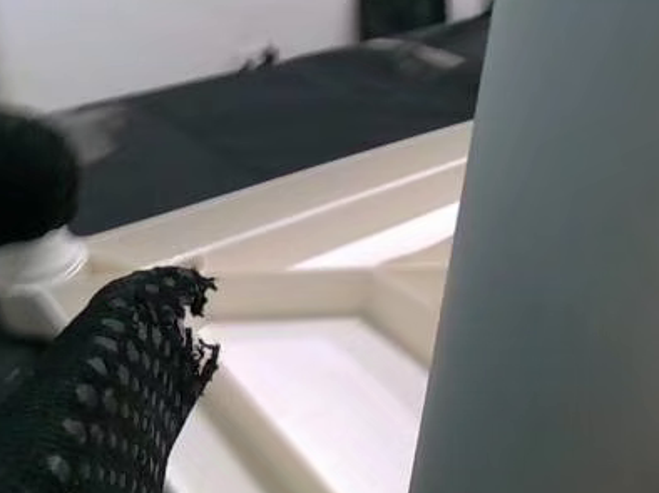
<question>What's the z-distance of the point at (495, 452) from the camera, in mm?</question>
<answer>Close to 69 mm.</answer>
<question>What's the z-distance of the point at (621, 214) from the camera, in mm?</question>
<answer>Close to 58 mm.</answer>
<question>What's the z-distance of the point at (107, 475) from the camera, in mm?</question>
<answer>Close to 65 mm.</answer>
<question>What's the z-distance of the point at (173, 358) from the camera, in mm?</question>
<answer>Close to 87 mm.</answer>
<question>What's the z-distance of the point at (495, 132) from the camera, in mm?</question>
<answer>Close to 64 mm.</answer>
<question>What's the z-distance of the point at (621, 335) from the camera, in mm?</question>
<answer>Close to 59 mm.</answer>
